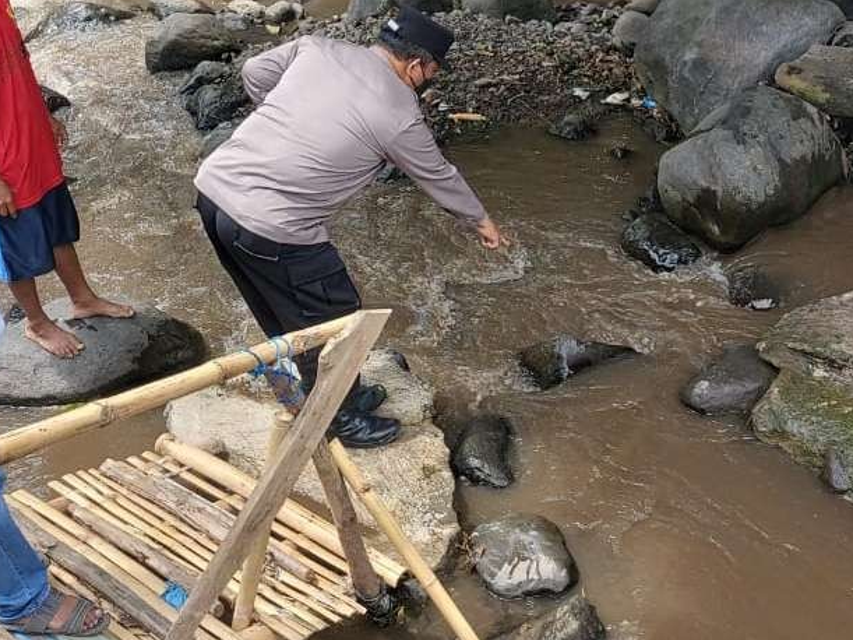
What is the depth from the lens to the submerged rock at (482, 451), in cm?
465.6
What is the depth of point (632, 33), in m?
8.28
